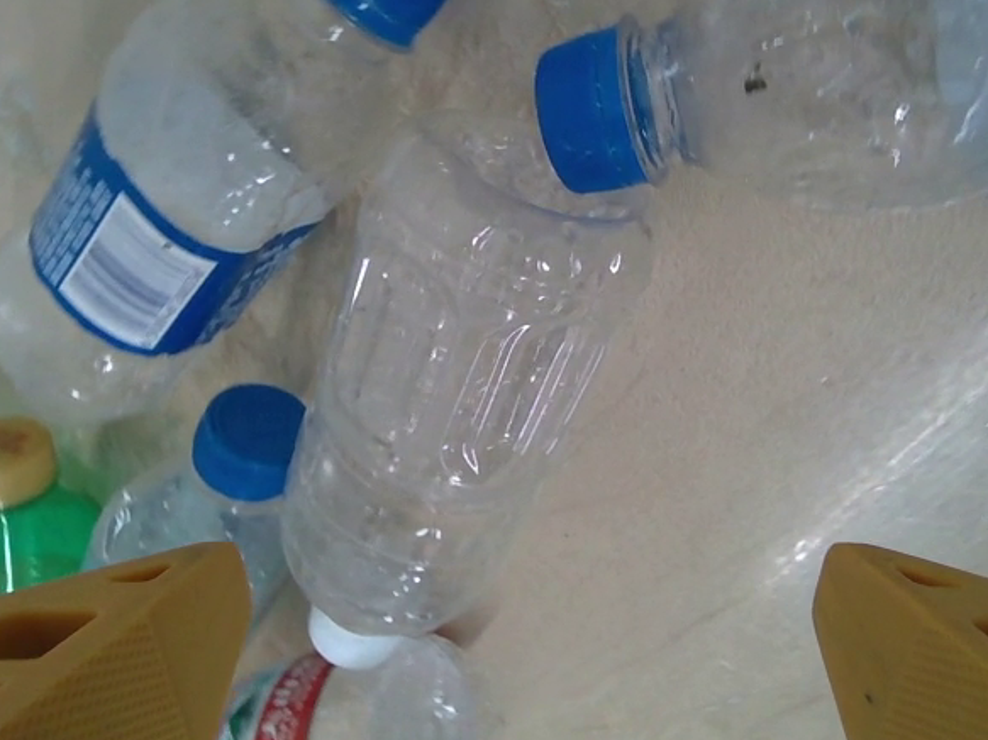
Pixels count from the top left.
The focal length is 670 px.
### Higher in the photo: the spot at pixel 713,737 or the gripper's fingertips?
In the photo, the gripper's fingertips appear higher than the spot at pixel 713,737.

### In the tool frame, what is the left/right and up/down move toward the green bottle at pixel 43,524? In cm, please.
You'd move 17.9 cm left and 9.8 cm down.

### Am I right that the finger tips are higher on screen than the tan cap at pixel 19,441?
No.

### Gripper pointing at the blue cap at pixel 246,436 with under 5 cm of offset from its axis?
no

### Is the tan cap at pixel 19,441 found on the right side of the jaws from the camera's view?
no

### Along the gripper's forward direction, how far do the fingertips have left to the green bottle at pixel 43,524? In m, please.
The green bottle at pixel 43,524 is 0.114 m ahead.

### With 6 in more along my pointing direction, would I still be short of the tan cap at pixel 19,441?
no

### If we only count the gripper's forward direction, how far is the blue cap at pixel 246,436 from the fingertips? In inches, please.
That'd be 3.3 in.

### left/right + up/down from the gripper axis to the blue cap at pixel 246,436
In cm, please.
It's 8.0 cm left and 3.6 cm down.

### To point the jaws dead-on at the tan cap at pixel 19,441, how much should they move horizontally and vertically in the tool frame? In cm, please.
Go 17.9 cm left and 6.5 cm down.

